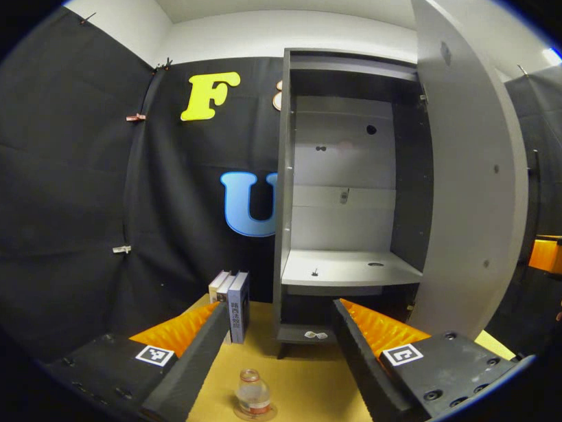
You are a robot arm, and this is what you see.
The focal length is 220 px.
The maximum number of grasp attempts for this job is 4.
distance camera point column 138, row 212 91.1 centimetres
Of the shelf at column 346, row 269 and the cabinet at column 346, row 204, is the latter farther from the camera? Yes
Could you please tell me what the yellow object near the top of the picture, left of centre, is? A letter F
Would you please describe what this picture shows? A gripper with orange fingers faces a tall grey cabinet with its door open, in front of black cloth with colourful letters on it, with some books and a small clear container on the yellowish surface below.
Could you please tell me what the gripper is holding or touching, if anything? The gripper doesn't appear to be holding anything.
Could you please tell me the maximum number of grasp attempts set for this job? 4 attempts
